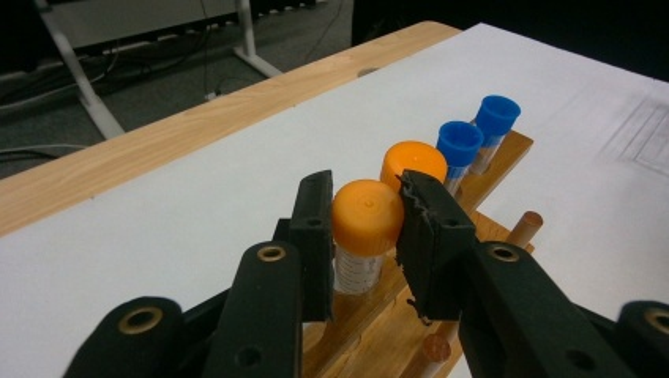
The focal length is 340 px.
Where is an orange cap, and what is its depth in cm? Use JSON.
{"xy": [368, 208], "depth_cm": 9.1}
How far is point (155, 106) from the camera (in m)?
1.465
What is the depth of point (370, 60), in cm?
49.3
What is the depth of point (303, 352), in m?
0.108
